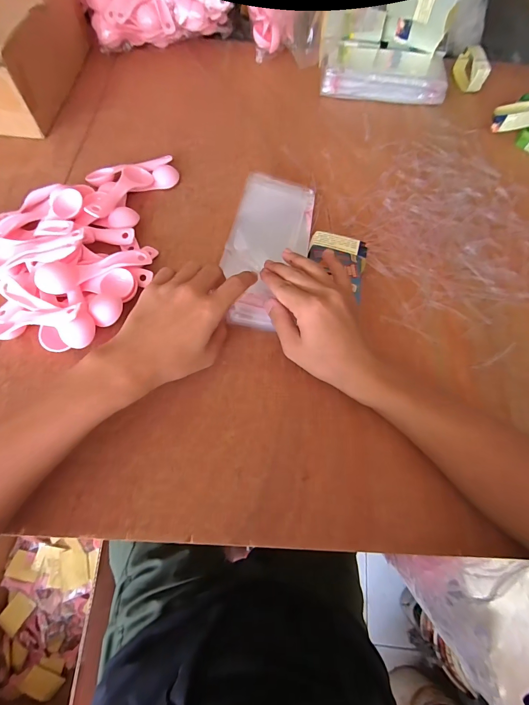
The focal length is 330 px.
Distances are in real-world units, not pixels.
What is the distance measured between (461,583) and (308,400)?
461mm

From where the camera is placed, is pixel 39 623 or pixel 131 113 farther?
pixel 39 623

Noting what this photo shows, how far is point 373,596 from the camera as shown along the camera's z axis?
1082mm

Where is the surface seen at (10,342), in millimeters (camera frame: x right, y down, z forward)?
(-269, -10, 352)

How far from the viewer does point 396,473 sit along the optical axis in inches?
12.30

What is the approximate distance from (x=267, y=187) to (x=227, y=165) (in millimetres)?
86

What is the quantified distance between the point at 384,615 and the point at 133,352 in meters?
1.244

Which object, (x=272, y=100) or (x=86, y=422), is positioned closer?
(x=86, y=422)

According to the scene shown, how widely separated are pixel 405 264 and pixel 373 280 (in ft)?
0.170

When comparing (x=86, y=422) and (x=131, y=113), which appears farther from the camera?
(x=131, y=113)

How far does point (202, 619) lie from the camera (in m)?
0.401

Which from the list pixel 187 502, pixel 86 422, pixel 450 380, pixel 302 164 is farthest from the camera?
pixel 302 164

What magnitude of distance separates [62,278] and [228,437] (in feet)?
0.774

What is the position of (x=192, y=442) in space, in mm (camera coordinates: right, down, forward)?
(-69, 87, 319)

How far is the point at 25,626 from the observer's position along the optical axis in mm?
923

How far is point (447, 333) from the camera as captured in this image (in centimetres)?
38.0

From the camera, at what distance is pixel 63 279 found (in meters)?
0.344

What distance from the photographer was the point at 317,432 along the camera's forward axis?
0.327m

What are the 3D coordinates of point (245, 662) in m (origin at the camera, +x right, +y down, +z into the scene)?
(-0.022, 0.352, 0.374)

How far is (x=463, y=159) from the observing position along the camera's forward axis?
50.9cm

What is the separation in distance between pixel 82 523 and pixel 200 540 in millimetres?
103

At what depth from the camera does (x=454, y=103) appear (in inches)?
22.89

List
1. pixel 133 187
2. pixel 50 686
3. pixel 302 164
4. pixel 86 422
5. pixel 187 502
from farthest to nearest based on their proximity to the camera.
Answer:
pixel 50 686, pixel 302 164, pixel 133 187, pixel 187 502, pixel 86 422
